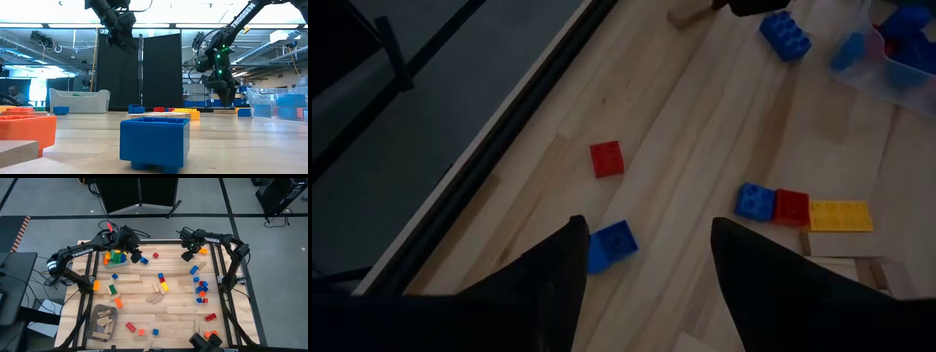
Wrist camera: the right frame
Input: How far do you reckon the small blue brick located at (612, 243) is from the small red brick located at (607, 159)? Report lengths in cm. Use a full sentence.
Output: The estimated distance from the small red brick located at (607, 159) to the small blue brick located at (612, 243) is 9.0 cm.
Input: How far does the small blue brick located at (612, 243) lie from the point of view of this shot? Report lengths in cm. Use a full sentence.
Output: The photo places the small blue brick located at (612, 243) at a depth of 29.5 cm.
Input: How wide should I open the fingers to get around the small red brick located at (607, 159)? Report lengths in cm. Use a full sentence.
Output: A gripper closing on the small red brick located at (607, 159) needs an opening of about 3.1 cm.
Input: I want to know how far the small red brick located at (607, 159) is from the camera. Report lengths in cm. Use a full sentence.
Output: From the lens, the small red brick located at (607, 159) is about 33.5 cm away.
